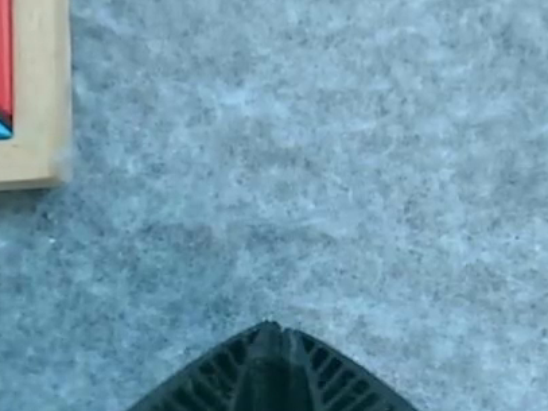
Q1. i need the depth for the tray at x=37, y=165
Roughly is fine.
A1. Roughly 13 centimetres

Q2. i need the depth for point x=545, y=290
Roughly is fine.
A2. Roughly 13 centimetres

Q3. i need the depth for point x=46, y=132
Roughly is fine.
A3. Roughly 13 centimetres

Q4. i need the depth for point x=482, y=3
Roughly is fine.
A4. Roughly 14 centimetres

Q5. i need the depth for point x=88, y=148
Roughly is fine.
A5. Roughly 14 centimetres

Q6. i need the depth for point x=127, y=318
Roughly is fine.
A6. Roughly 13 centimetres

